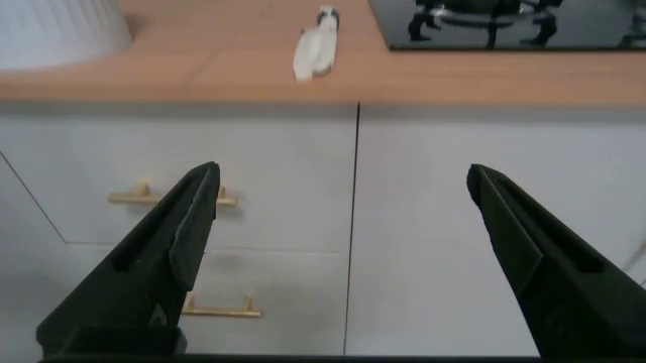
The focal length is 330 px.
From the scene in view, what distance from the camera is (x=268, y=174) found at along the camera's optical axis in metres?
0.391

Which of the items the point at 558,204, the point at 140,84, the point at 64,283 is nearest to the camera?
the point at 140,84

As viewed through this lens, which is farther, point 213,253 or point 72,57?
point 213,253

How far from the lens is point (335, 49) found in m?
0.362

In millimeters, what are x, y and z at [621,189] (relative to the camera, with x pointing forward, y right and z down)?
(391, 357, 11)

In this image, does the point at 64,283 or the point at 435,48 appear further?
the point at 64,283

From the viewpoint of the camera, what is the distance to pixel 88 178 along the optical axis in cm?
39.5

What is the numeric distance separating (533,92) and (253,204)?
329 millimetres

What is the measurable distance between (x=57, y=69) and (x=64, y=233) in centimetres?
24.6

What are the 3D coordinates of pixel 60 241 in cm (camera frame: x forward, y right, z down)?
(47.4, -38.0, 8.9)

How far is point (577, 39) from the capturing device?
16.05 inches

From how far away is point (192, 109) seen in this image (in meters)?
0.332

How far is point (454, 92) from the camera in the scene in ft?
1.012

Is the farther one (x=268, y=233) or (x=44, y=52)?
(x=268, y=233)

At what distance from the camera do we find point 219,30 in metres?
0.469

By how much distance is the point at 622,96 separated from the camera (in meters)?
0.312

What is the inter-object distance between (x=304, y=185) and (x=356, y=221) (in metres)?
0.093

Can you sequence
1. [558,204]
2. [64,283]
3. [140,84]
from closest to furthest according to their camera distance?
[140,84] → [558,204] → [64,283]

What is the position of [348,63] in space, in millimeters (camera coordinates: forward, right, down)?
(352, 29, -125)

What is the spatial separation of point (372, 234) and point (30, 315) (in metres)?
0.700

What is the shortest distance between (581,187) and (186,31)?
0.553 metres

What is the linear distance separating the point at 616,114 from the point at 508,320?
0.442 metres

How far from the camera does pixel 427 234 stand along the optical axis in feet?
1.497
